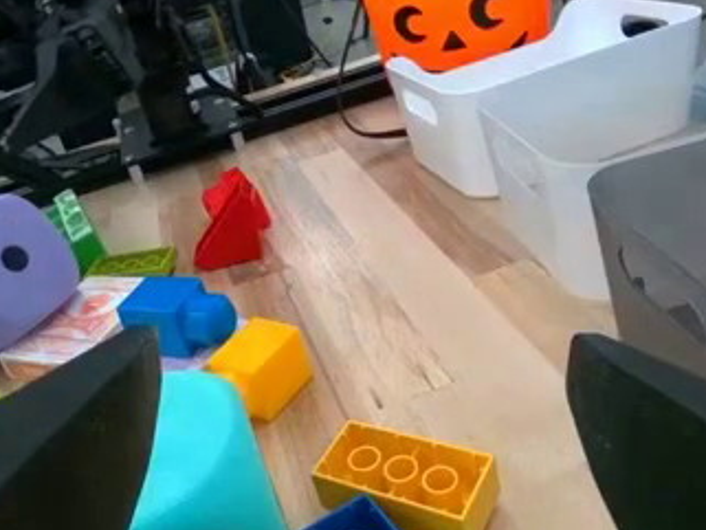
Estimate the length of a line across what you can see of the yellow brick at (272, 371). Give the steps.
Real size ≈ 4.2 cm
Edges: (235, 334), (295, 394)
Apparent size = √((295 − 235)² + (394 − 334)²) = 85 px
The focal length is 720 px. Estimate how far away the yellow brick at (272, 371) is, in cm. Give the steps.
Depth = focal length × real size / apparent size = 720 × 4.2 / 85 = 35.6 cm
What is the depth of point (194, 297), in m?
0.38
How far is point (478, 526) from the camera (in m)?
0.26
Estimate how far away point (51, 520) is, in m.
0.07
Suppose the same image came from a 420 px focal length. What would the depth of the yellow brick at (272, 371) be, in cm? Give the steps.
Depth = focal length × real size / apparent size = 420 × 4.2 / 85 = 20.8 cm
